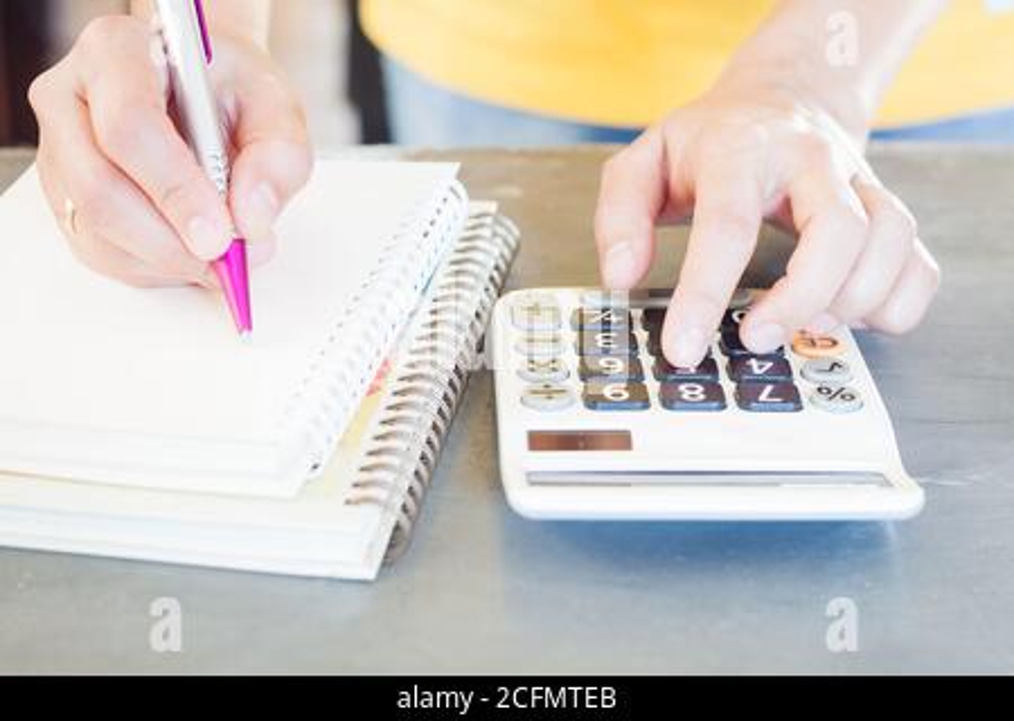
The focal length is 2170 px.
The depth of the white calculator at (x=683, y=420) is 0.63 m.
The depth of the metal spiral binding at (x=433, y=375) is 0.66 m.
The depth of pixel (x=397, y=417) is 0.64 m.
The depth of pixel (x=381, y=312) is 0.66 m.
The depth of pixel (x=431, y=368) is 0.67 m.
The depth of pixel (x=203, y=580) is 0.60 m.
